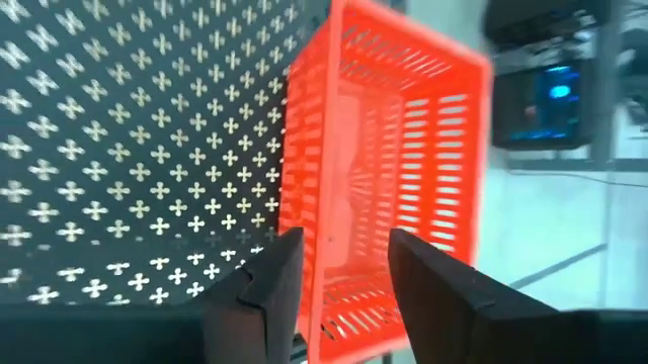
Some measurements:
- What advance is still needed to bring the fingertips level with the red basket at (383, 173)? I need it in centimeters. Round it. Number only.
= 12
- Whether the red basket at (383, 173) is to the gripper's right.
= yes
